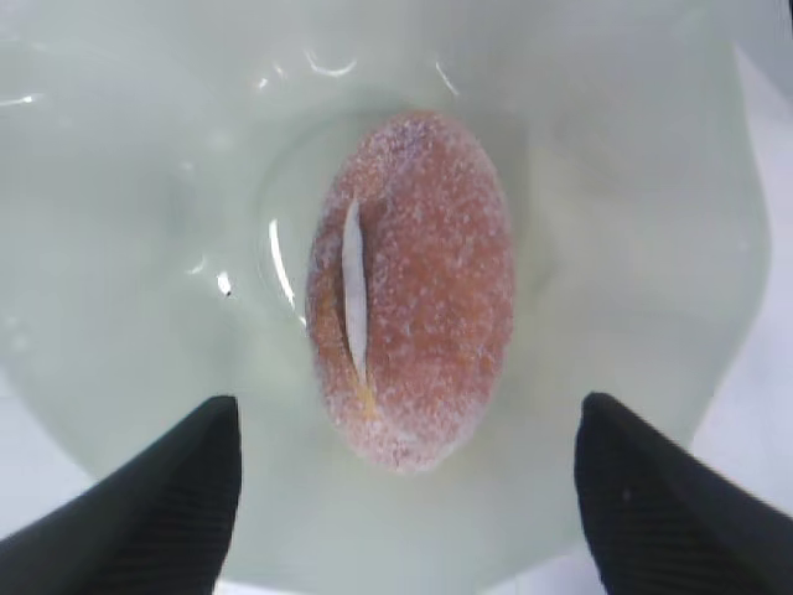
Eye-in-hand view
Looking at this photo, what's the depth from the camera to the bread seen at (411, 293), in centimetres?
16.0 cm.

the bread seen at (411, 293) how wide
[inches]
2.3 in.

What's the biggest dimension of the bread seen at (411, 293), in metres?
0.111 m.

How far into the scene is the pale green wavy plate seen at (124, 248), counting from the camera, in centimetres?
19.2 cm.

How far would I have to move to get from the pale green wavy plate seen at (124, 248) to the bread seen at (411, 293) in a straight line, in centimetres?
9.6 cm.

